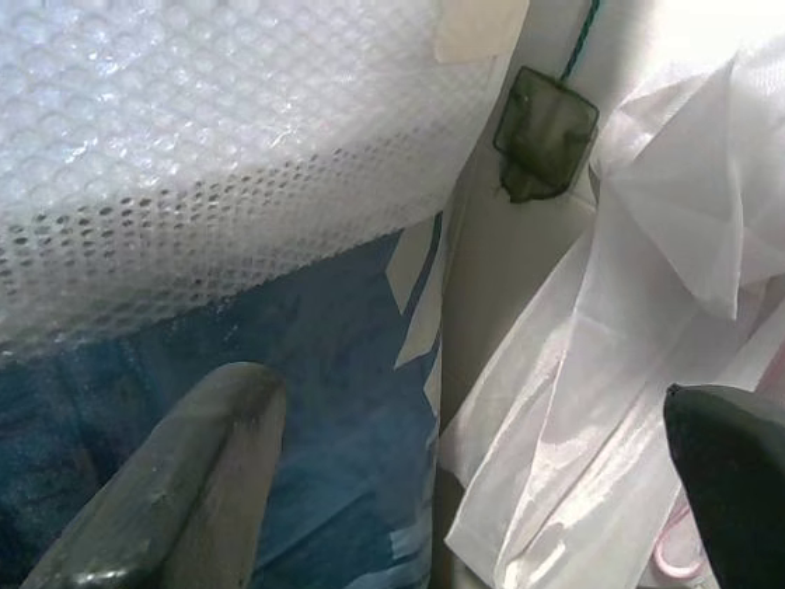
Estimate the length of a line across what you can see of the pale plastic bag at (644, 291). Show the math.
Real size ≈ 16.5 cm
Endpoints: (573, 247), (769, 368)
Apparent size = √((769 − 573)² + (368 − 247)²) = 230 px
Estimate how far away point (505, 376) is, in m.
0.57
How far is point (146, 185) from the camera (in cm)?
21.6
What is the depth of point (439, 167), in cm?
37.3
